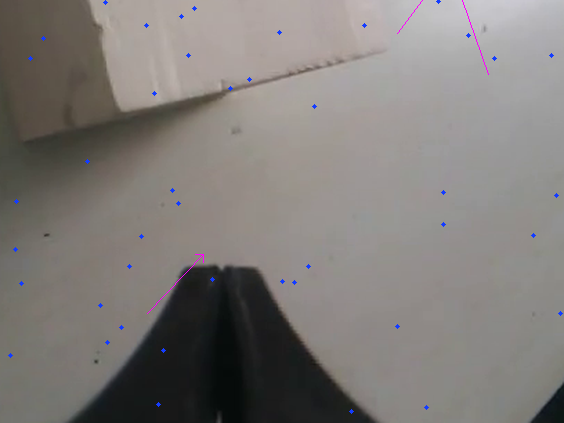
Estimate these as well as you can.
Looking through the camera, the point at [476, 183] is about 31.7 centimetres away.
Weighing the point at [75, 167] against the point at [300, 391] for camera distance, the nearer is the point at [300, 391].
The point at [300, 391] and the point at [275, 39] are 9.3 centimetres apart.
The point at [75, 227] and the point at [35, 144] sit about 2.9 centimetres from each other.
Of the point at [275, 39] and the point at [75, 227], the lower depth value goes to the point at [275, 39].
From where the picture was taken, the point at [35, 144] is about 20.1 centimetres away.
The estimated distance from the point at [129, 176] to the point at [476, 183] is 16.8 centimetres.
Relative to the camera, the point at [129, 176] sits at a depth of 22.0 centimetres.
